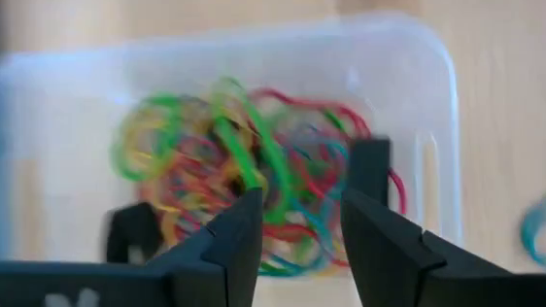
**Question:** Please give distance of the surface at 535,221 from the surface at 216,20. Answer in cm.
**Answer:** 22.3 cm

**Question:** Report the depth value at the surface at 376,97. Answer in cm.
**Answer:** 18.9 cm

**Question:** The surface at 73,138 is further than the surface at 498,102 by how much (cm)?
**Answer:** 3.2 cm

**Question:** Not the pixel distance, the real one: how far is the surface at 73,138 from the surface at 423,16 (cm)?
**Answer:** 23.9 cm

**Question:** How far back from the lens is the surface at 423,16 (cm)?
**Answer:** 18.5 cm

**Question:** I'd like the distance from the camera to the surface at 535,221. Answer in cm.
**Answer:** 18.0 cm

